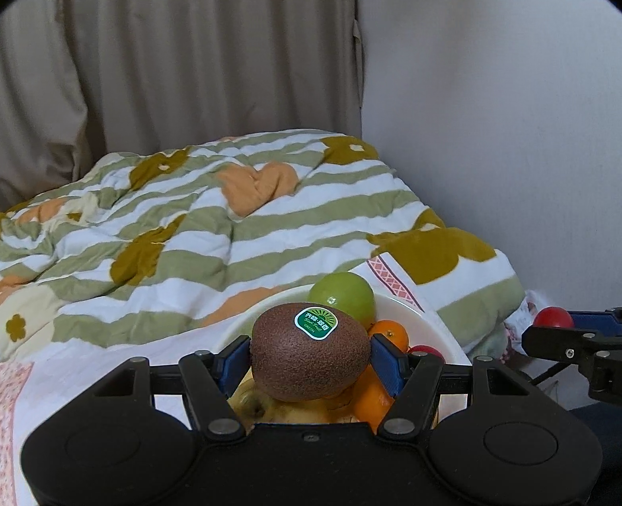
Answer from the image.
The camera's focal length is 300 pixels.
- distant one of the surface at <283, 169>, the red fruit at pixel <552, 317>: the surface at <283, 169>
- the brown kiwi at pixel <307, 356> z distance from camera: 0.126 m
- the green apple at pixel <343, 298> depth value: 0.213 m
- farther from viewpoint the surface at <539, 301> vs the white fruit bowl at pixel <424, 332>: the surface at <539, 301>
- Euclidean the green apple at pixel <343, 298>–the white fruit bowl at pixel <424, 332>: 0.080 m
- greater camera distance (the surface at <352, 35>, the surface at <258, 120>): the surface at <258, 120>
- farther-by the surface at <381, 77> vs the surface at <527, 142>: 0.438 m
